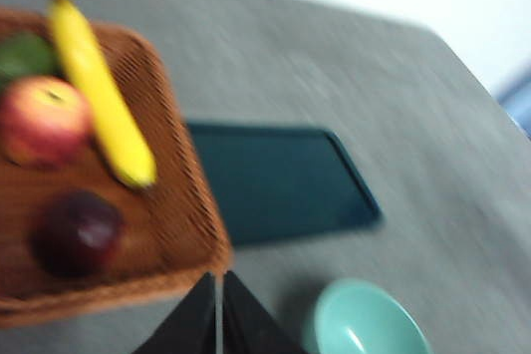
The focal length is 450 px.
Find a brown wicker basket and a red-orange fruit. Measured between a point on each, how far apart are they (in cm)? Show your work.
Brown wicker basket: at (192, 236), depth ≈ 37.3 cm
Red-orange fruit: at (42, 120), depth ≈ 34.1 cm
Offset in the image plane ≈ 14.4 cm
Depth offset = 37.3 − 34.1 = 3.2 cm
Total distance = √(offset in the image plane² + depth offset²) = √(14.4² + 3.2²) = 14.8 cm
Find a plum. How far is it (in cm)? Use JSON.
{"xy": [78, 232], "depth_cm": 30.5}
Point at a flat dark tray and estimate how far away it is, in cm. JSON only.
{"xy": [276, 182], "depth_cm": 52.2}
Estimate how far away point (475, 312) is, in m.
0.543
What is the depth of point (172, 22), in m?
0.633
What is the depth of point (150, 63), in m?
0.458
